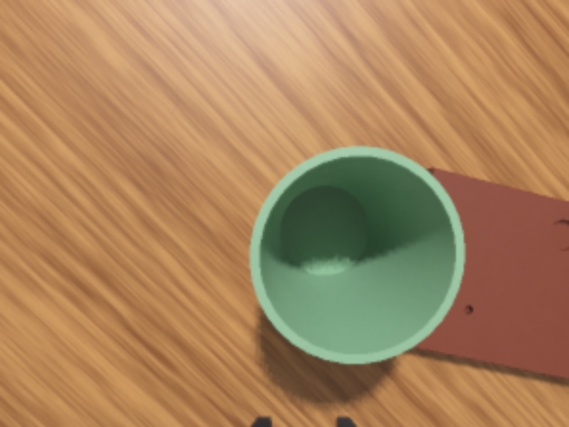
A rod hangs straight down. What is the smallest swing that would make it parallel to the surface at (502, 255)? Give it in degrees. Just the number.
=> 90
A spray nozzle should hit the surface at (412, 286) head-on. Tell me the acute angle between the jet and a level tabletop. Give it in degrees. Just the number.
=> 7
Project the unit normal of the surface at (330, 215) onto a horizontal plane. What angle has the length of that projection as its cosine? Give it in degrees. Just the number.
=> 90
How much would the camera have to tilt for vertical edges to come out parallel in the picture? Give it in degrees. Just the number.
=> 85
